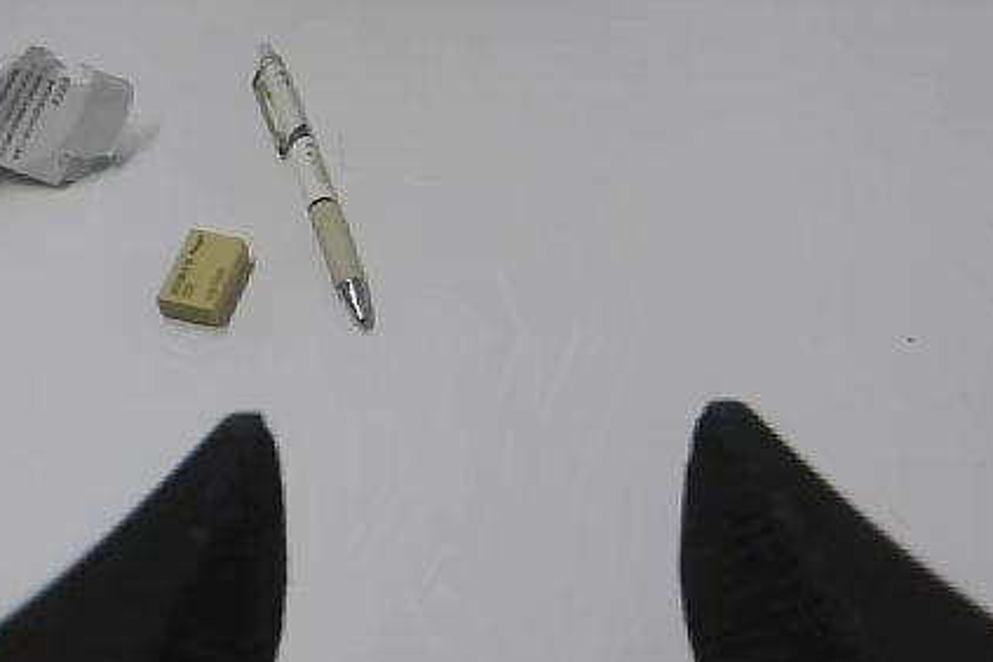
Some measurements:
<question>Give me the depth of the pen at pixel column 275, row 92.
A) 12 centimetres B) 46 centimetres C) 23 centimetres D) 91 centimetres</question>
<answer>B</answer>
<question>I want to know how far the eraser at pixel column 207, row 275 is from the camera.
A) 19 centimetres B) 40 centimetres C) 9 centimetres</question>
<answer>B</answer>
<question>Wider than 1 centimetre? I mean the eraser at pixel column 207, row 275.
A) Yes B) No</question>
<answer>A</answer>
